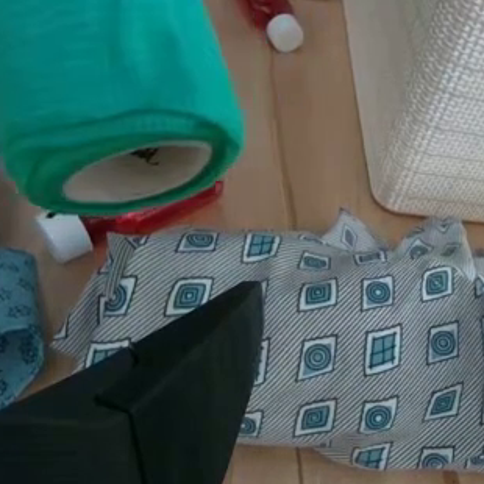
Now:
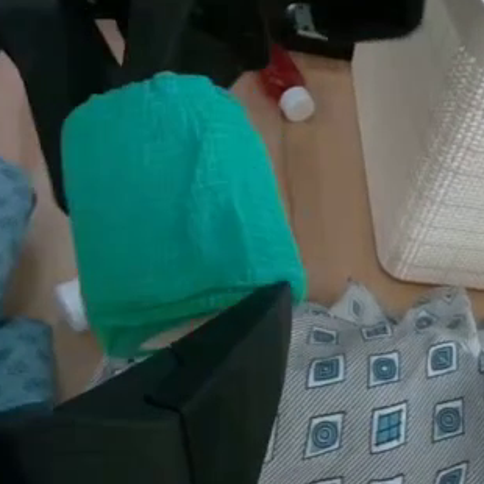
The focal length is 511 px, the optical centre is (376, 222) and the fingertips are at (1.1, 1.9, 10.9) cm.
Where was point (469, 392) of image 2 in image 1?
[464, 316]
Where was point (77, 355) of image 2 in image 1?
[62, 285]
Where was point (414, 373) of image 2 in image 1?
[408, 297]
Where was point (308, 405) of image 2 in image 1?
[300, 327]
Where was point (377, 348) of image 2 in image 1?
[370, 273]
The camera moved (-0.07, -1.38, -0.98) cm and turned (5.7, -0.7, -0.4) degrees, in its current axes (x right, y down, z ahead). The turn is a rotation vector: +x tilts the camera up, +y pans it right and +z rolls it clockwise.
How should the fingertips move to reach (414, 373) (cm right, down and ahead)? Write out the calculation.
Same point in image 1: (408, 297)
Lens distortion: small
Without the rotation = (408, 297) rotated by (-5.7, 0.7, 0.4) degrees = (414, 350)
Parallax in y = 350 − 373 = -23 px
Pixels from centre = 350 − 222 = 128 px
Depth = (focal length × move down − pixels from centre × move ahead) ÷ parallax = (511 × (-1.38) − 128 × (-0.98)) ÷ (-23) = (-705.18 − (-125.44)) ÷ (-23) = -579.74 ÷ (-23) = 25.2 cm
Right of the camera = (x − centre x) × depth ÷ focal length = (414 − 376) × 25.2 ÷ 511 = 1.9 cm
Down from the camera = (y − centre y) × depth ÷ focal length = (373 − 222) × 25.2 ÷ 511 = 7.4 cm
From the fingertips = (right, down, depth) − fingertips = (1.9, 7.4, 25.2) − (1.1, 1.9, 10.9) = (0.8, 5.5, 14.3) cm
Is that point where the fingertips would close? no
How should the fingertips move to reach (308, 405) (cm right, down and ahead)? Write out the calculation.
Same point in image 1: (300, 327)
Lens distortion: small
Without the rotation = (300, 327) rotated by (-5.7, 0.7, 0.4) degrees = (304, 381)
Parallax in y = 381 − 405 = -24 px
Pixels from centre = 381 − 222 = 159 px
Depth = (focal length × move down − pixels from centre × move ahead) ÷ parallax = (511 × (-1.38) − 159 × (-0.98)) ÷ (-24) = (-705.18 − (-155.82)) ÷ (-24) = -549.36 ÷ (-24) = 22.9 cm
Right of the camera = (x − centre x) × depth ÷ focal length = (308 − 376) × 22.9 ÷ 511 = -3.0 cm
Down from the camera = (y − centre y) × depth ÷ focal length = (405 − 222) × 22.9 ÷ 511 = 8.2 cm
From the fingertips = (right, down, depth) − fingertips = (-3.0, 8.2, 22.9) − (1.1, 1.9, 10.9) = (-4.1, 6.3, 12.0) cm
Is that point where the fingertips would close? no
